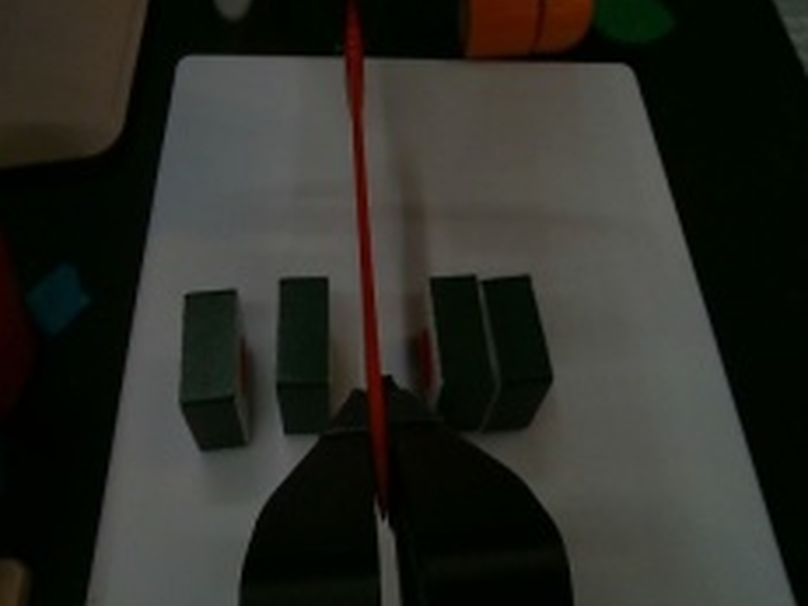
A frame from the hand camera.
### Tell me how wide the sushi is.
0.7 in

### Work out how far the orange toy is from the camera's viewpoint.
12.1 in

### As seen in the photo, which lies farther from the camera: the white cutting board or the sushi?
the white cutting board

